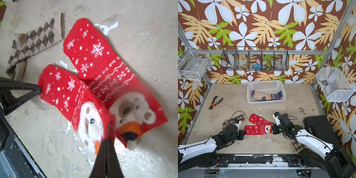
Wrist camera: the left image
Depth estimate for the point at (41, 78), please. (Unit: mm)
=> 270 millimeters
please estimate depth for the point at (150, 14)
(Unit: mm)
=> 143 millimeters
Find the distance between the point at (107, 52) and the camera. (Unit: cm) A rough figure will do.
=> 17 centimeters
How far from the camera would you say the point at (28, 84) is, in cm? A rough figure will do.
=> 25 centimeters
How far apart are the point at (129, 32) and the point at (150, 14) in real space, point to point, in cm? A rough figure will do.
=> 4 centimeters
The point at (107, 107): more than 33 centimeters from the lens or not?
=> no
